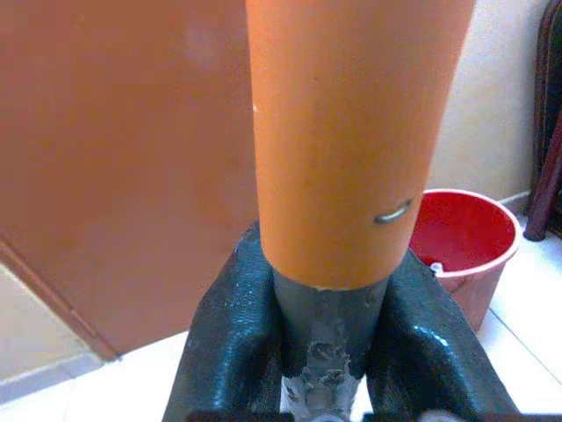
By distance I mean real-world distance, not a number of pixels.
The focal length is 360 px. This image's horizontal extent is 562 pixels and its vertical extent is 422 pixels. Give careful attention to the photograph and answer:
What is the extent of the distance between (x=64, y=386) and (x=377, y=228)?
3.779 ft

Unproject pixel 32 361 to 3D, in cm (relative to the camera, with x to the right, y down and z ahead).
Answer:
(-64.4, 38.3, 90.3)

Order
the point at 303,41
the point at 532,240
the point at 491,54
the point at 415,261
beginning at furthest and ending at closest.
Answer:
1. the point at 532,240
2. the point at 491,54
3. the point at 415,261
4. the point at 303,41

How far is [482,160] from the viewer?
933 mm

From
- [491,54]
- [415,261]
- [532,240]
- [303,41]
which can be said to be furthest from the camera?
[532,240]

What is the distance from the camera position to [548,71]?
0.786 m

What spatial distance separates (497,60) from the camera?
787 mm

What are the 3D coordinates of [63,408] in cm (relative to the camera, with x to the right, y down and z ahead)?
(-55.4, 49.2, 88.5)

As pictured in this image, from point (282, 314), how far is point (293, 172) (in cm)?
2.7

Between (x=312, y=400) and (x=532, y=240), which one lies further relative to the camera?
(x=532, y=240)

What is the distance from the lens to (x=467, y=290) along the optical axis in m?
0.677

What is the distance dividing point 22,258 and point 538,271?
1.210 metres

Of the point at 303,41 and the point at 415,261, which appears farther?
the point at 415,261

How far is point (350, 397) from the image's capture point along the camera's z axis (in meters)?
0.078

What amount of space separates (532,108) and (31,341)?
1.367 metres

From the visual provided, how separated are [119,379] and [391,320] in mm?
1043

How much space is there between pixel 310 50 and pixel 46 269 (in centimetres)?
91.9

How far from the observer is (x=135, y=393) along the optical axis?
2.865 ft

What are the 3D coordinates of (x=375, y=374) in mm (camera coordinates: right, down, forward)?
(18, 32, 70)

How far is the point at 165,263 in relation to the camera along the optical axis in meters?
0.844

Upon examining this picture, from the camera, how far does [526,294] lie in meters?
0.852

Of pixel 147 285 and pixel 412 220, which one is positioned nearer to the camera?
pixel 412 220

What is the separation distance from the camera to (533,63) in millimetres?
811
